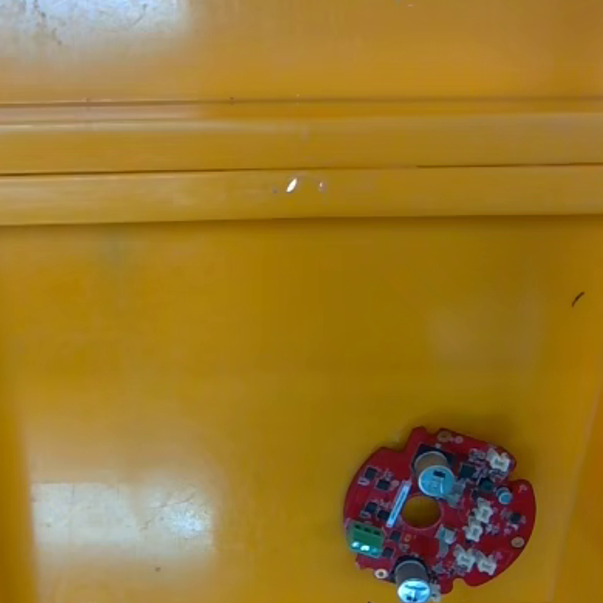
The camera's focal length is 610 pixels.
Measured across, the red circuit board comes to 89 millimeters.
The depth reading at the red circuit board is 294 millimeters.
